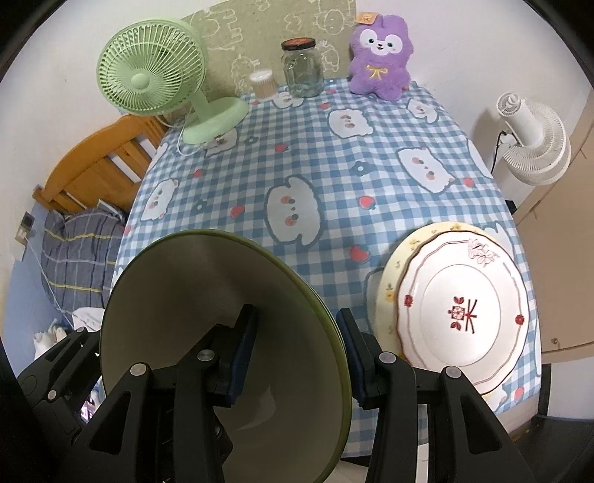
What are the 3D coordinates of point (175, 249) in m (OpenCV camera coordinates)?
(-0.056, -0.003, 0.097)

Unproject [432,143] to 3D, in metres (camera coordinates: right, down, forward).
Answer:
(0.251, -0.203, 0.327)

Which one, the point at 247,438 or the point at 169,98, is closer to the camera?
the point at 247,438

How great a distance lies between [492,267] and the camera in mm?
193

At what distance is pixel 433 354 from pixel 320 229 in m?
0.204

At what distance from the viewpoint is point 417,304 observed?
19.9 cm

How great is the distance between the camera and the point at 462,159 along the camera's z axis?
30.3 centimetres

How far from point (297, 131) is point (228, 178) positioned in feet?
0.511

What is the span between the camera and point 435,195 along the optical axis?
0.285 metres

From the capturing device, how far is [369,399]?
62mm

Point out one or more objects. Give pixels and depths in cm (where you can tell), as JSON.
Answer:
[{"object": "white fan", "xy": [535, 145]}, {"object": "pale yellow plate", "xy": [390, 293], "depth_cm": 20.6}]

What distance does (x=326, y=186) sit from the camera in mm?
322

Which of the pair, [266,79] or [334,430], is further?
[266,79]

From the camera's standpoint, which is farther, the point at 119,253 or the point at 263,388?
the point at 119,253

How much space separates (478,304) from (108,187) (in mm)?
1151

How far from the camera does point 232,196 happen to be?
34.6cm

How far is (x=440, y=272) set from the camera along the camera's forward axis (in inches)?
8.50

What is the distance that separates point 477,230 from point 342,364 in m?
0.261
